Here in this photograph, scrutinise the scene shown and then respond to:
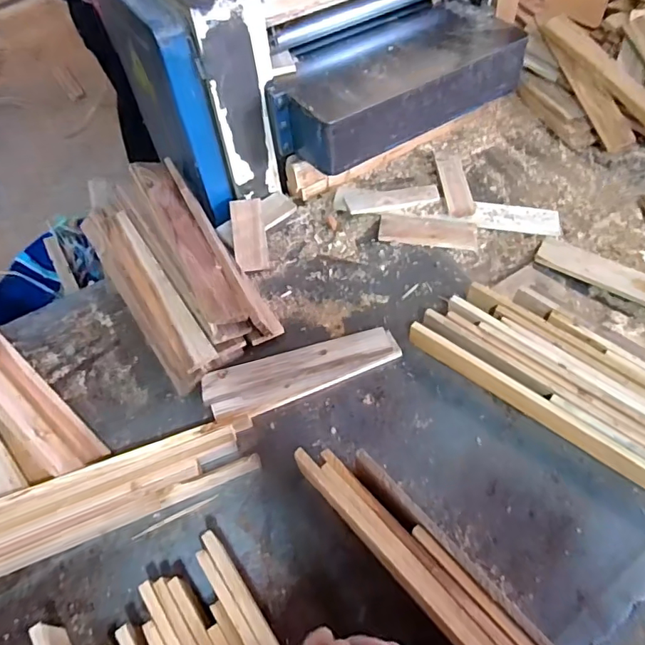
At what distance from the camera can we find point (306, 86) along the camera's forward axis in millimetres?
962

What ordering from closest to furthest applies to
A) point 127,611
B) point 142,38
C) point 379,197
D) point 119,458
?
1. point 127,611
2. point 119,458
3. point 142,38
4. point 379,197

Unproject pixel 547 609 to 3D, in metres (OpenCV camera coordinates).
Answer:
(0.305, 0.386, 0.672)

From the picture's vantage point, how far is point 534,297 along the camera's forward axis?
0.89 metres

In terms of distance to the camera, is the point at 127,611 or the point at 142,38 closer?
the point at 127,611

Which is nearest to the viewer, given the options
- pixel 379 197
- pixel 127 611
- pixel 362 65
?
pixel 127 611

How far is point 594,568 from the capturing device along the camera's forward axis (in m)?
0.69

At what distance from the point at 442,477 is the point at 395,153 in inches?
31.19

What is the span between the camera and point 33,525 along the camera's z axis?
0.76 metres

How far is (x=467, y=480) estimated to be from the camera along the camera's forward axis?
77.8 cm

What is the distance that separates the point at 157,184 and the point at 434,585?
91.3 cm

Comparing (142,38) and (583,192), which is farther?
(583,192)

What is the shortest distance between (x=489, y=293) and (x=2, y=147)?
7.074 ft

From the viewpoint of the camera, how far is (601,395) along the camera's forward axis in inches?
30.31

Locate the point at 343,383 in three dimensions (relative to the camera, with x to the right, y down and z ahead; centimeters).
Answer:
(3.7, 10.6, 87.5)

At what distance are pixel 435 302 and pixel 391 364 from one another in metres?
0.17

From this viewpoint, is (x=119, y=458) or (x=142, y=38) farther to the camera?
(x=142, y=38)

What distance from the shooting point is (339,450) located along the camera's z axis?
0.82 metres

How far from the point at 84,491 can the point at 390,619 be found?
0.48 meters

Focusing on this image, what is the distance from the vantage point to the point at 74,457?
31.97 inches

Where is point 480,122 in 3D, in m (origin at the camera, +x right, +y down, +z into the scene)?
(0.409, -0.516, 1.276)

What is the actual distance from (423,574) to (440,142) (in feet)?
3.25

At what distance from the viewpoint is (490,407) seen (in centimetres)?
84.9
